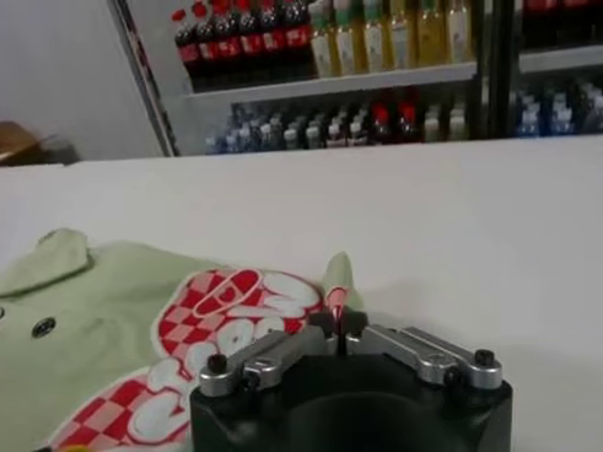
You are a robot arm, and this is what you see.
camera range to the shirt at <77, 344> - 28 cm
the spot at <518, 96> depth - 96 cm
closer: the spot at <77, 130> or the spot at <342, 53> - the spot at <342, 53>
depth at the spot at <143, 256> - 36 cm
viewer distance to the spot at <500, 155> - 39 cm
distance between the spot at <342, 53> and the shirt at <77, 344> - 103 cm
